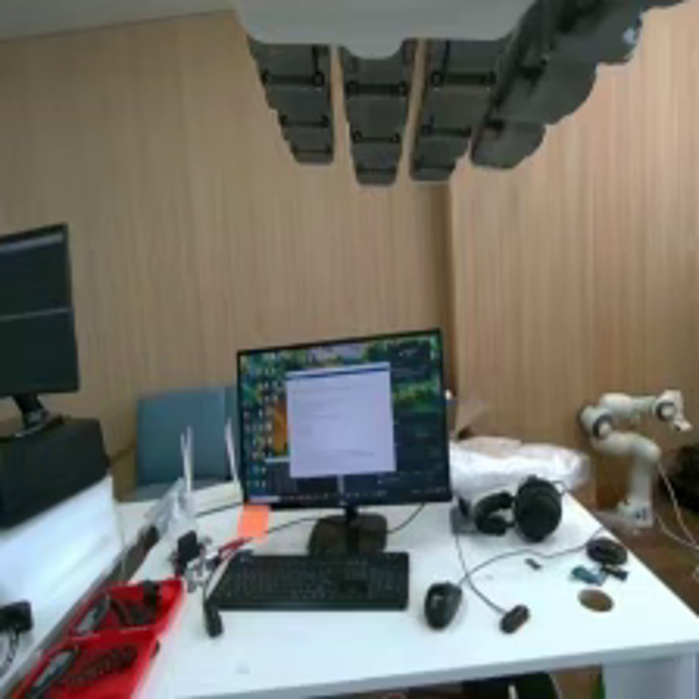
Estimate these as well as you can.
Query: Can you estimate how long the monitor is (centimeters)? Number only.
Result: 53.0
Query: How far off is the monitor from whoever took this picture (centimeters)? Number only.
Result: 109.9
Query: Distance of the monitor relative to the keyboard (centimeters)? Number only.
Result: 30.4
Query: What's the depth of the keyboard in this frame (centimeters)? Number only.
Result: 95.4
